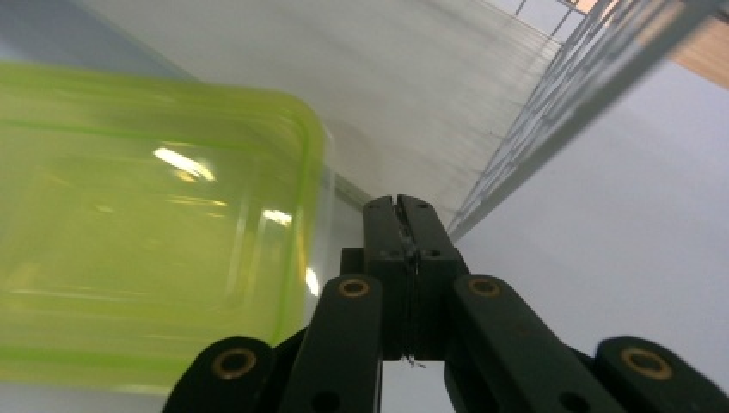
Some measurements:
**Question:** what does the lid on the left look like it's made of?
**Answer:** it looks like shiny, see-through plastic.

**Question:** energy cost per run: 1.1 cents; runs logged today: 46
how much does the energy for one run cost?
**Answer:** each run costs 1.1 cents in energy.

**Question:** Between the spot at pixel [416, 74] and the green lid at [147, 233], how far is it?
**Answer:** The actual distance between the green lid at [147, 233] and the spot at pixel [416, 74] is close to 152 millimetres.

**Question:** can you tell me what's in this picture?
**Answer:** a black robot gripper points down at a pale surface, with a see-through yellow-green lid on the left and a white wire rack or basket at the upper right.

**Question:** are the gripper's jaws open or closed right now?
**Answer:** closed, or very nearly

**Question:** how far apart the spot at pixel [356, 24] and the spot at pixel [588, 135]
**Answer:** The distance from the spot at pixel [356, 24] to the spot at pixel [588, 135] is 147 millimetres.

